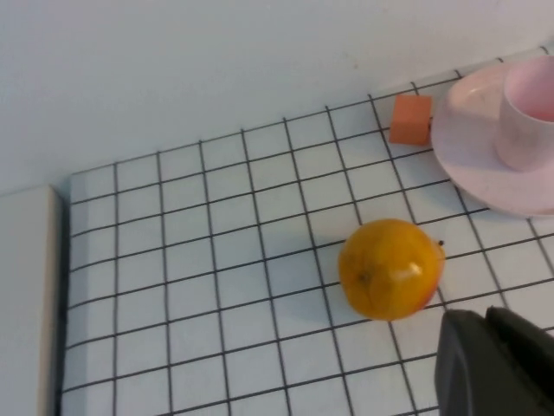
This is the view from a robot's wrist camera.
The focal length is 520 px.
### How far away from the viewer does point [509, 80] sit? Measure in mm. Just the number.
502

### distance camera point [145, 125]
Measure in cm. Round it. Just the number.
58

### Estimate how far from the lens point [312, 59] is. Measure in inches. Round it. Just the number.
22

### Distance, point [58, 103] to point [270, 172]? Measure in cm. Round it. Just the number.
23

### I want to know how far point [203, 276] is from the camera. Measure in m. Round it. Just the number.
0.53

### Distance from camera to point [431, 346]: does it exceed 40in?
no

